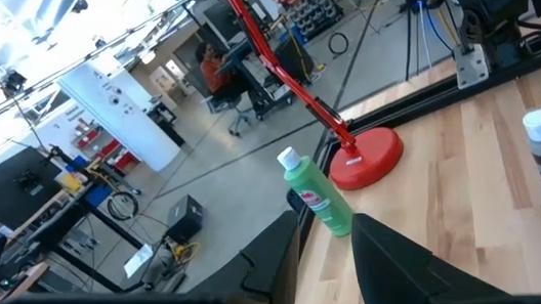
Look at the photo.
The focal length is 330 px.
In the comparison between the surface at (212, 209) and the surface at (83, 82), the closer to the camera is the surface at (212, 209).
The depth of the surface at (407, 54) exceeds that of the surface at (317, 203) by 2.60 meters.
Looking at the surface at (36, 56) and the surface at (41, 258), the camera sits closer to the surface at (41, 258).
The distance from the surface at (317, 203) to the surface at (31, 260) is 2.93 meters.
